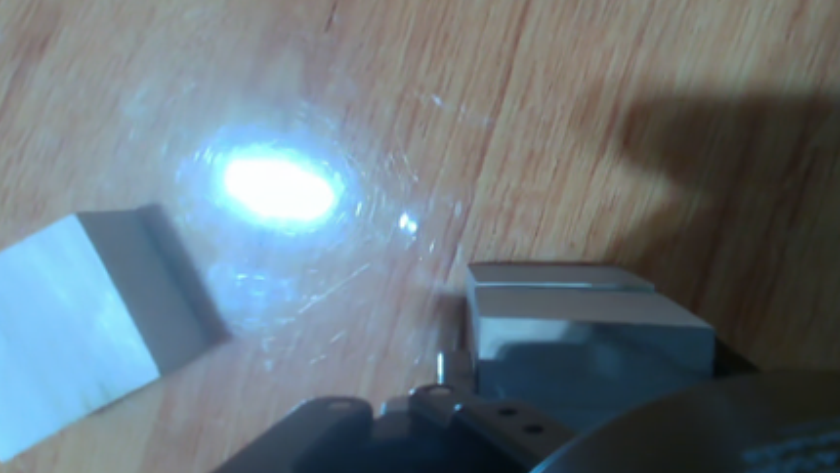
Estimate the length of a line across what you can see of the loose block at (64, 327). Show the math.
True size ≈ 4.9 cm
Endpoints: (18, 242), (106, 404)
Size in the image = √((106 − 18)² + (404 − 242)²) = 184 px
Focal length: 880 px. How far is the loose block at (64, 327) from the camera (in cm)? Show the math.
Depth = focal length × true size ÷ size in the image = 880 × 4.9 ÷ 184 = 23.4 cm
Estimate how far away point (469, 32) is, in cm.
28.7
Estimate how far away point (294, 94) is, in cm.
28.7
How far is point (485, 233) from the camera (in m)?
0.286
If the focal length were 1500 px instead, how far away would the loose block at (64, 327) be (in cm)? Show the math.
Depth = focal length × true size ÷ size in the image = 1500 × 4.9 ÷ 184 = 39.9 cm
